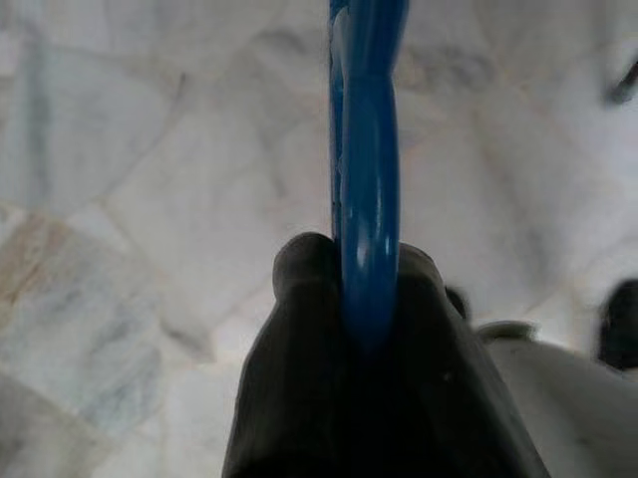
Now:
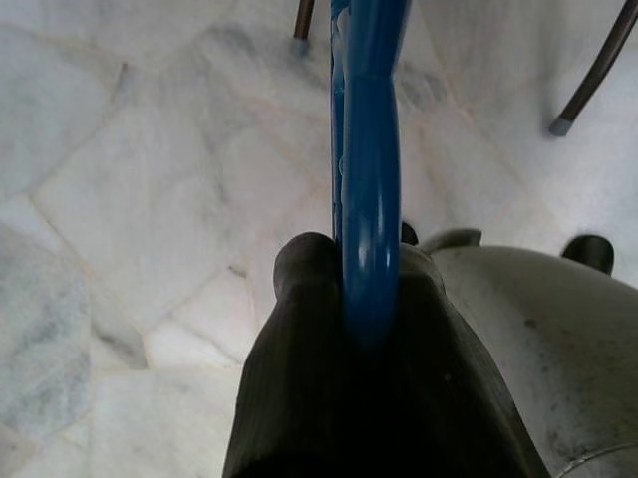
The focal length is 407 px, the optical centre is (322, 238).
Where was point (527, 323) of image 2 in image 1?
moved
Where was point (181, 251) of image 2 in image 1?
[243, 247]
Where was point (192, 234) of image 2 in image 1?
[253, 230]
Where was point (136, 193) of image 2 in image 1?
[198, 194]
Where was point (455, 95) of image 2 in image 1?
[507, 73]
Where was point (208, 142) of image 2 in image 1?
[264, 140]
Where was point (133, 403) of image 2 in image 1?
[202, 398]
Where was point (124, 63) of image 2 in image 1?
[182, 73]
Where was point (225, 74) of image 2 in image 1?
[278, 74]
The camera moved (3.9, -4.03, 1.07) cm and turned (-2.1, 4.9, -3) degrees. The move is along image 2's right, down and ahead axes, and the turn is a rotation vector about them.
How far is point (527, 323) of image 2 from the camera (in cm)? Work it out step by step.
Match in image 1: it moved, so can't triangulate
Depth by eye ≈ 14.4 cm
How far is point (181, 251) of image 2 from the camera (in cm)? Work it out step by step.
Match in image 1: (243, 247)
Lens distortion: small
With the camera's turn undone = (243, 247) rotated by (2.1, -4.9, 3) degrees = (206, 227)
Shift in x = 206 - 181 = 25 px
Pixels from centre = 206 - 322 = -116 px
Depth = (focal length · move right - pixels from centre · move ahead) / shift = (407 · 3.9 - (-116) · 1.07) / 25 = (1587.3 - (-124.12)) / 25 = 1711.42 / 25 = 68.5 cm
